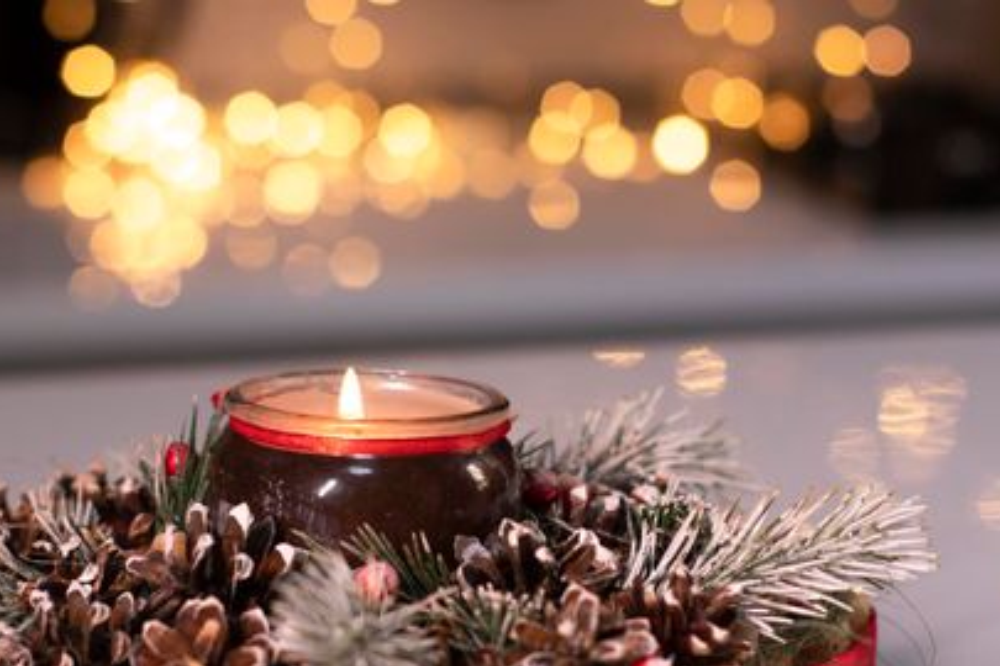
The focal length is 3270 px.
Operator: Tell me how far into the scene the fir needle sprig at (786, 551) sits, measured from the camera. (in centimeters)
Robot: 95.7 centimeters.
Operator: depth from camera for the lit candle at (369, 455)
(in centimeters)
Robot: 91.5 centimeters.
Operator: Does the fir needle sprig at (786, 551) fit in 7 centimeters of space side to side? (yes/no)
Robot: Yes.
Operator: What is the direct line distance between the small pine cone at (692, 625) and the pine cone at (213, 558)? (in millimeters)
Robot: 132 millimeters.
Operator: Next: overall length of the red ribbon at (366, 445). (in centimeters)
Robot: 7.6 centimeters.
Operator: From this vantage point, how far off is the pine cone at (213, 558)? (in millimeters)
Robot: 895 millimeters.
